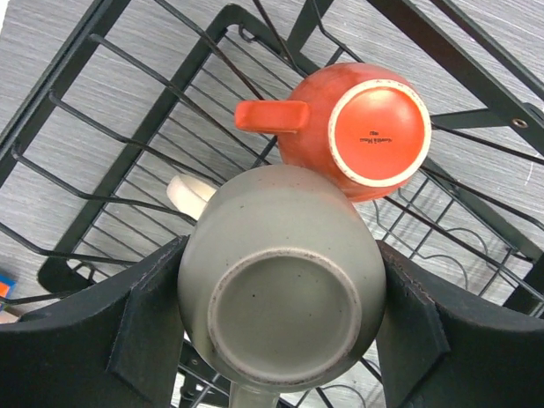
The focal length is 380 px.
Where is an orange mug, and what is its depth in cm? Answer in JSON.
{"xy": [353, 126], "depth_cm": 13.6}
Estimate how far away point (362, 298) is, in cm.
9.9
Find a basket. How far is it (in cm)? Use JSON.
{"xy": [476, 81], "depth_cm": 14.7}
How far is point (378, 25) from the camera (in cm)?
37.4
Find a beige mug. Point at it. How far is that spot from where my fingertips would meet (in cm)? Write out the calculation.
Where the fingertips would meet: pixel (278, 244), depth ≈ 14.9 cm
Beige mug: pixel (282, 282), depth ≈ 9.6 cm
Ahead = object depth - fingertip depth = 9.6 - 14.9 = -5.3 cm
Right of the fingertips ≈ 0.2 cm
Down from the fingertips ≈ 0.3 cm
Total distance = sqrt(ahead^2 + right^2 + down^2) = sqrt((-5.3)^2 + 0.2^2 + 0.3^2) = 5.3 cm
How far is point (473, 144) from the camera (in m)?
0.402
